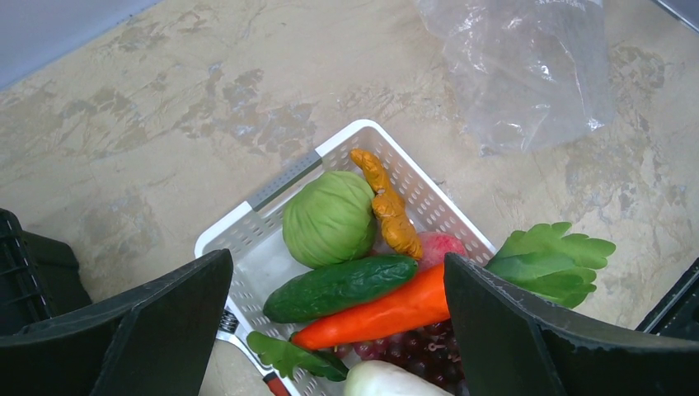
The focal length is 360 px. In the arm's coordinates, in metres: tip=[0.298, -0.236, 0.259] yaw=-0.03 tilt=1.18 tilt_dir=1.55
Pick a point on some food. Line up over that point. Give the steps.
Food: at (333, 288)
Where the gripper would land: (346, 290)
Error right in the image ≈ -0.011 m
Error up in the image ≈ 0.003 m
Image right, in the arm's axes = (cos(yaw), sin(yaw)) = (cos(-0.03), sin(-0.03)) = (1.000, -0.030)
Image up, in the arm's axes = (-sin(yaw), cos(yaw)) = (0.030, 1.000)
Move = error right * image right + error up * image up = -0.011 * (1.000, -0.030) + 0.003 * (0.030, 1.000) = (-0.011, 0.003) m
Goal = tip + move = (0.298, -0.236) + (-0.011, 0.003) = (0.287, -0.233) m
Distance to move = sqrt((-0.011)^2 + 0.003^2) = 0.011 m
Already lined up (within 0.02 m)? 0.011 < 0.02, so yes
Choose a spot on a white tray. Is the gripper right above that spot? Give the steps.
White tray: at (246, 233)
Where the gripper would land: (346, 290)
Error right in the image ≈ -0.102 m
Error up in the image ≈ 0.060 m
Image right, in the arm's axes = (cos(yaw), sin(yaw)) = (cos(-0.03), sin(-0.03)) = (1.000, -0.030)
Image up, in the arm's axes = (-sin(yaw), cos(yaw)) = (0.030, 1.000)
Move = error right * image right + error up * image up = -0.102 * (1.000, -0.030) + 0.060 * (0.030, 1.000) = (-0.100, 0.063) m
Goal = tip + move = (0.298, -0.236) + (-0.100, 0.063) = (0.198, -0.173) m
Distance to move = sqrt((-0.100)^2 + 0.063^2) = 0.118 m
Lined up (within 0.02 m)? 0.118 >= 0.02, so no
